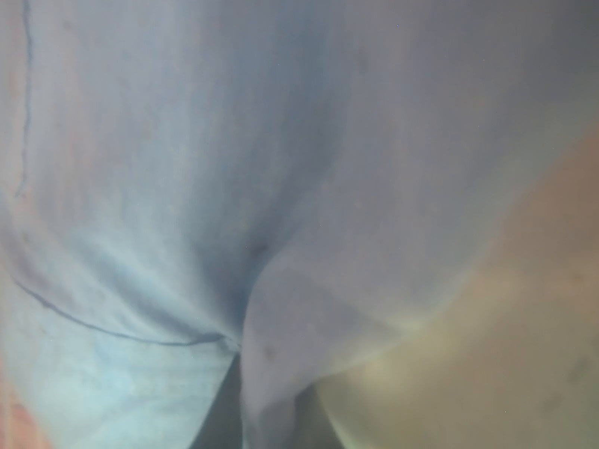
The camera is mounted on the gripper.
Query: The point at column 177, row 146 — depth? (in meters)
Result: roughly 0.070 meters
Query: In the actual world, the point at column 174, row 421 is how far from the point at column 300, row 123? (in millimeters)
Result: roughly 111 millimeters
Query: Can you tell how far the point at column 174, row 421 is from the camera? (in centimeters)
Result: roughly 9.2 centimeters
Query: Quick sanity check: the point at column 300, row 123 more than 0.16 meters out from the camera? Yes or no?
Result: no
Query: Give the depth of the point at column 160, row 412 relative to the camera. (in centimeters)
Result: roughly 9.1 centimeters
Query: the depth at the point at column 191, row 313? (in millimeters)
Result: roughly 85 millimeters
